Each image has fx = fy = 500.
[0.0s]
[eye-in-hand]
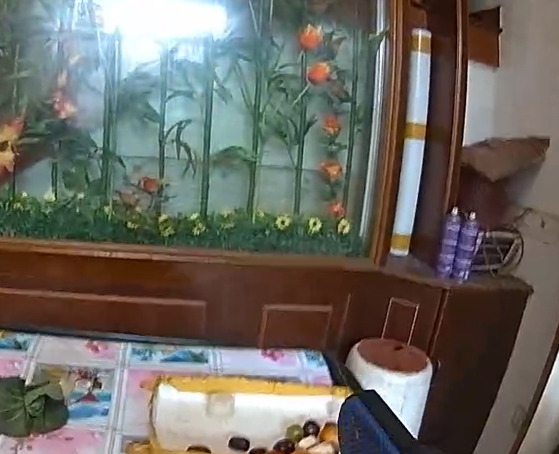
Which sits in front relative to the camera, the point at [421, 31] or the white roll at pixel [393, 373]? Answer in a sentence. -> The nearer to the camera, of the point at [421, 31] and the white roll at pixel [393, 373], is the white roll at pixel [393, 373].
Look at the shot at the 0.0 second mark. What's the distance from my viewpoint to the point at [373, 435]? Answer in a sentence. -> The point at [373, 435] has a depth from the camera of 0.10 metres.
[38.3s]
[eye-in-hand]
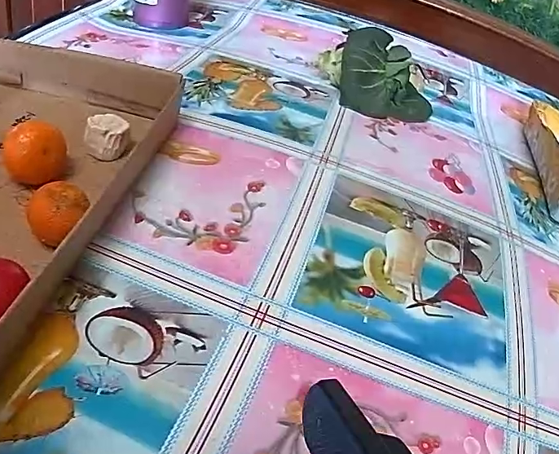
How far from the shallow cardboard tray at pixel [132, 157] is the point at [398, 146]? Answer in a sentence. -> distance from the point at [398, 146] to the shallow cardboard tray at pixel [132, 157] is roughly 0.23 metres
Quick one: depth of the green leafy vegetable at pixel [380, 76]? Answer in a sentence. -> The camera sees the green leafy vegetable at pixel [380, 76] at a depth of 0.43 metres.
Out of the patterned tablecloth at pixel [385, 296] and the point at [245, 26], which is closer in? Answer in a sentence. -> Comparing the patterned tablecloth at pixel [385, 296] and the point at [245, 26], the smaller distance from the camera belongs to the patterned tablecloth at pixel [385, 296].
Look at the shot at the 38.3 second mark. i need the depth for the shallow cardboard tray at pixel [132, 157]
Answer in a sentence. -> The shallow cardboard tray at pixel [132, 157] lies at roughly 0.24 metres from the camera.
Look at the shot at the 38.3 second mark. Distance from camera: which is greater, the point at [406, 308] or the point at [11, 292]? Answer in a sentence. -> Of the point at [406, 308] and the point at [11, 292], the one with the larger depth is the point at [406, 308].
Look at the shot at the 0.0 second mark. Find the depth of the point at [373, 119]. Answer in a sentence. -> The point at [373, 119] has a depth from the camera of 1.65 metres.
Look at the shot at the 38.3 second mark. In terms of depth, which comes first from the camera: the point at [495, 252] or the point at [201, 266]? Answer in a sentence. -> In the depth comparison of the point at [495, 252] and the point at [201, 266], the closer one is the point at [201, 266].
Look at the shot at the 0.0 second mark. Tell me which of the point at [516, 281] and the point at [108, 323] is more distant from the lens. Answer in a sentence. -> Depth comparison of the point at [516, 281] and the point at [108, 323]: the farther is the point at [516, 281].
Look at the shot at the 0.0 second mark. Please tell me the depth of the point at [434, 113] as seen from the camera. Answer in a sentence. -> The point at [434, 113] lies at roughly 1.74 metres from the camera.
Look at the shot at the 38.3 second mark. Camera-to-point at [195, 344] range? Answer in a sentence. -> The point at [195, 344] lies at roughly 0.20 metres from the camera.
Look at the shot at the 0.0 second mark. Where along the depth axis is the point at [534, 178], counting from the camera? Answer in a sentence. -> The point at [534, 178] sits 1.70 metres from the camera.
